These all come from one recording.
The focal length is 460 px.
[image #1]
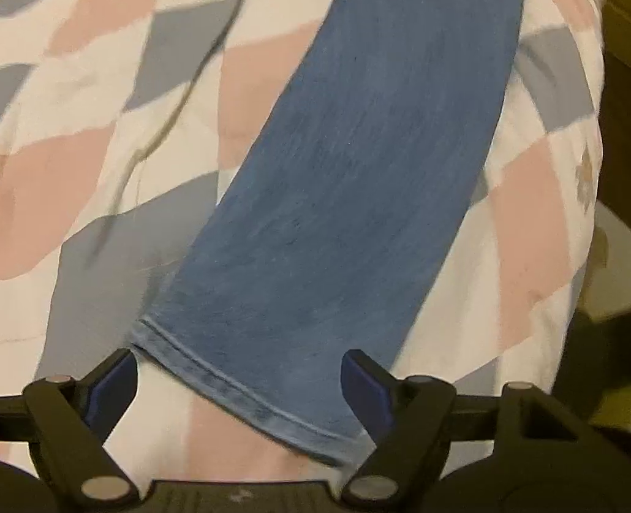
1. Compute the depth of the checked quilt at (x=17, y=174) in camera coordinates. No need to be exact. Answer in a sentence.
From where the picture was taken, the checked quilt at (x=17, y=174) is about 13 inches away.
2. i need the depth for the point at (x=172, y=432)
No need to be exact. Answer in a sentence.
From the lens, the point at (x=172, y=432) is about 10 inches away.
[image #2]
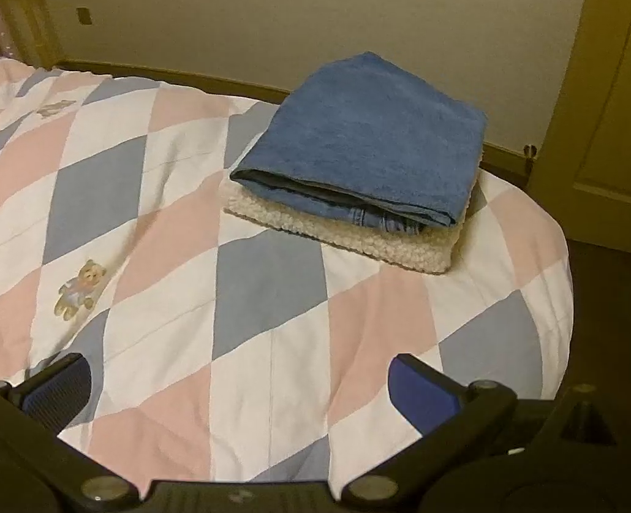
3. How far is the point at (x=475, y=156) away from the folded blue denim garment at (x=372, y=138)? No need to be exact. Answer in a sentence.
The folded blue denim garment at (x=372, y=138) lies at a distance from the point at (x=475, y=156) of about 5 inches.
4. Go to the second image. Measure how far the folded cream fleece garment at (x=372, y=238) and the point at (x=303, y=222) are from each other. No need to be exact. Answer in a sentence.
distance from the folded cream fleece garment at (x=372, y=238) to the point at (x=303, y=222) is roughly 3 inches
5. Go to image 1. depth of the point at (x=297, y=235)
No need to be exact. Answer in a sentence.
The point at (x=297, y=235) is at a depth of 13 inches.
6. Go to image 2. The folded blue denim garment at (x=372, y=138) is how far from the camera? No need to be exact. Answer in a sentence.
The depth at the folded blue denim garment at (x=372, y=138) is 20 inches.
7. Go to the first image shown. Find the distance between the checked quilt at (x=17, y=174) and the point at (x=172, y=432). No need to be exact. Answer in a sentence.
Measured point to point, the checked quilt at (x=17, y=174) and the point at (x=172, y=432) are 10 inches apart.
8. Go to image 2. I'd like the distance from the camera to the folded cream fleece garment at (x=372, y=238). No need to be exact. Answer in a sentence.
The camera is separated from the folded cream fleece garment at (x=372, y=238) by 20 inches.
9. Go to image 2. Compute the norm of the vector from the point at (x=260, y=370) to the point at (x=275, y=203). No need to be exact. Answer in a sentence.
The actual distance between the point at (x=260, y=370) and the point at (x=275, y=203) is close to 8 inches.
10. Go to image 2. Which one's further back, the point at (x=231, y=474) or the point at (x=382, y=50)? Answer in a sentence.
Out of the point at (x=231, y=474) and the point at (x=382, y=50), the one further from the camera is the point at (x=382, y=50).
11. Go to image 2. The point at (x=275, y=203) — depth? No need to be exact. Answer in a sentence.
The point at (x=275, y=203) sits 21 inches from the camera.
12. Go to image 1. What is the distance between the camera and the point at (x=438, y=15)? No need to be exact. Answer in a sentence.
From where the picture was taken, the point at (x=438, y=15) is about 18 inches away.
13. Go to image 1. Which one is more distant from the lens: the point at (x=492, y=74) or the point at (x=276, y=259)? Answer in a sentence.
Between the point at (x=492, y=74) and the point at (x=276, y=259), the object deeper in the scene is the point at (x=492, y=74).
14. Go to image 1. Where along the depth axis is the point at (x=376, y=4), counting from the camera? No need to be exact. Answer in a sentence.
The estimated depth of the point at (x=376, y=4) from the camera is 17 inches.
